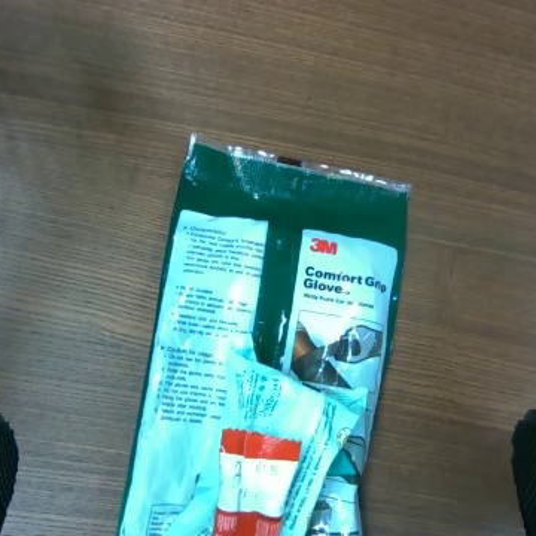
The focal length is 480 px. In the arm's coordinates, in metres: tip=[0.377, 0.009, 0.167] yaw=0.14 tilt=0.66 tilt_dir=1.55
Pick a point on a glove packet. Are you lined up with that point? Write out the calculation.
Glove packet: at (282, 343)
Going straight down, the gripper lands at: (231, 393)
Error right in the picture ≈ 0.027 m
Error up in the picture ≈ 0.026 m
Picture right, in the arm's axes = (cos(yaw), sin(yaw)) = (cos(0.14), sin(0.14)) = (0.990, 0.140)
Picture up, in the arm's axes = (-sin(yaw), cos(yaw)) = (-0.140, 0.990)
Move = error right × picture right + error up × picture up = 0.027 × (0.990, 0.140) + 0.026 × (-0.140, 0.990) = (0.023, 0.030) m
Goal = tip + move = (0.377, 0.009) + (0.023, 0.030) = (0.400, 0.039) m
Length of the move = √(0.023² + 0.030²) = 0.038 m
Lined up (within 0.02 m)? 0.038 ≥ 0.02, so no
